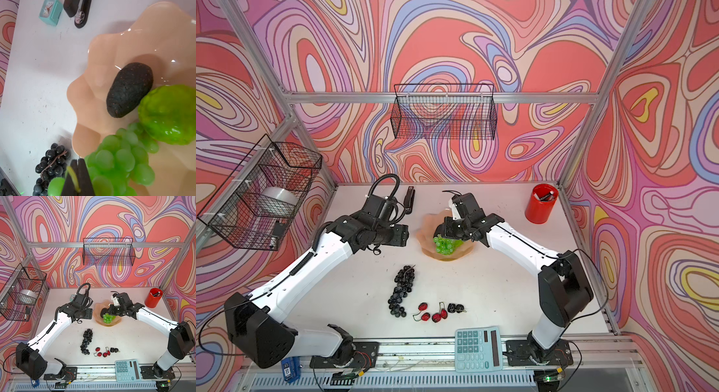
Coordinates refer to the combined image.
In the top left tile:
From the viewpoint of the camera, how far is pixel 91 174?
10.4 cm

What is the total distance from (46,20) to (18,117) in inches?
12.86

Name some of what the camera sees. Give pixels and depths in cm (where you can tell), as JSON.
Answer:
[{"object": "small teal square clock", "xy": [50, 11], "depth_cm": 32.6}, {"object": "black stapler", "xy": [78, 5]}, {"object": "fruit bowl", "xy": [90, 85], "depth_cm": 24.1}, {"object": "bumpy lime-green ball", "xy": [173, 114], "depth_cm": 14.8}, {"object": "white tabletop", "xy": [38, 71], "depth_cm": 37.7}]

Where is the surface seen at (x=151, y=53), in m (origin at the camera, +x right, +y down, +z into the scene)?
(0.083, -0.067, 0.213)

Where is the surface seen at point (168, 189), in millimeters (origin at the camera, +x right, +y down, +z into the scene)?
(87, 107, 174)

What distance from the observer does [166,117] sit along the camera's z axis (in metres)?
0.151

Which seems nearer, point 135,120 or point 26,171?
point 135,120

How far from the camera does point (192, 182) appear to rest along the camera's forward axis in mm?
169

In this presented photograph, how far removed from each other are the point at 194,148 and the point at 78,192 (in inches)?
7.06

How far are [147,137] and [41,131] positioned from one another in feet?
0.979

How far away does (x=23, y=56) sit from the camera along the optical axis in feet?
1.403

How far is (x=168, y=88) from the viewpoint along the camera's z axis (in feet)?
0.511

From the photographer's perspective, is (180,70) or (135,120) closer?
(180,70)

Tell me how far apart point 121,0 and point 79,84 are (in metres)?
0.192

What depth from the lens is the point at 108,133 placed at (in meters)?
0.237

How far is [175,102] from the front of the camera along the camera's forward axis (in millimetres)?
147

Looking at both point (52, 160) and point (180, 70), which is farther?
point (52, 160)

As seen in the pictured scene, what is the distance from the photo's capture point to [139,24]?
0.194m
